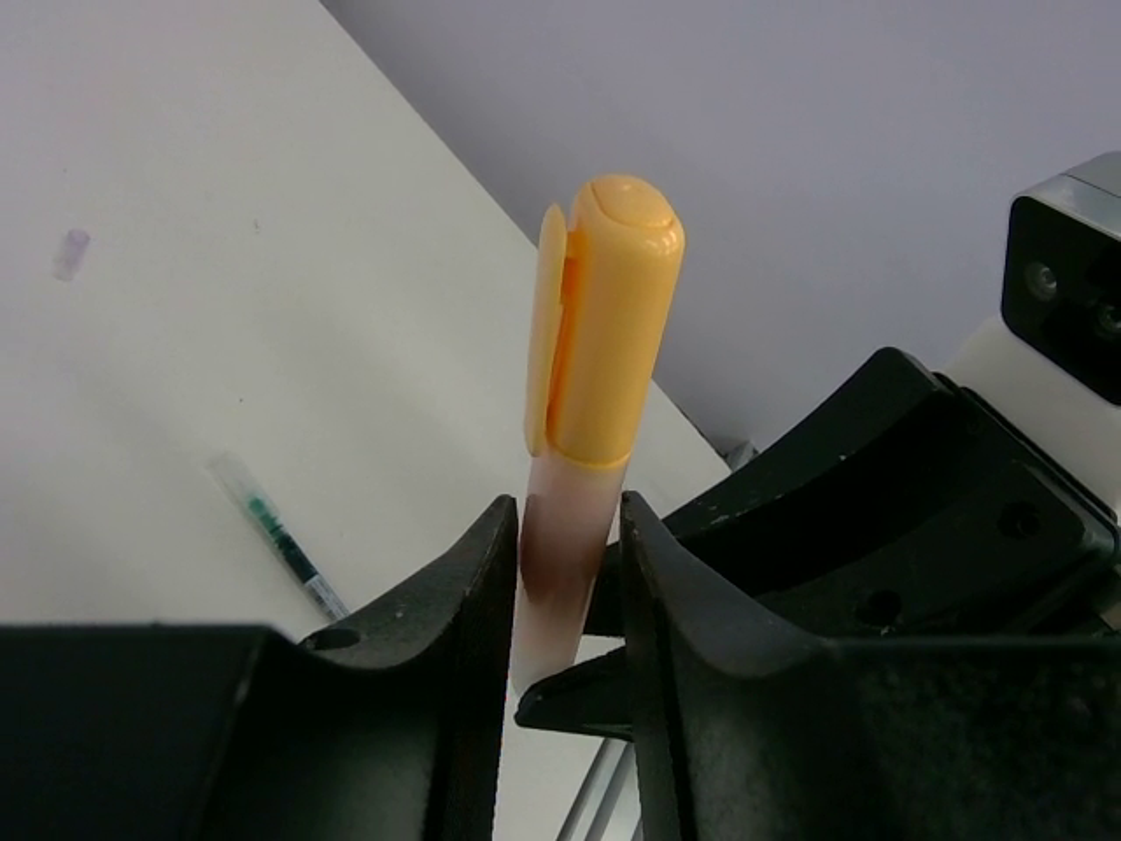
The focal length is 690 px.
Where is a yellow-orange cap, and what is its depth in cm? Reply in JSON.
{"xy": [608, 270], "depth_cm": 9.2}
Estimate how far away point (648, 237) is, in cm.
9.1
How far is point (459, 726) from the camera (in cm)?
7.6
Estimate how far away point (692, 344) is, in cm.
77.1
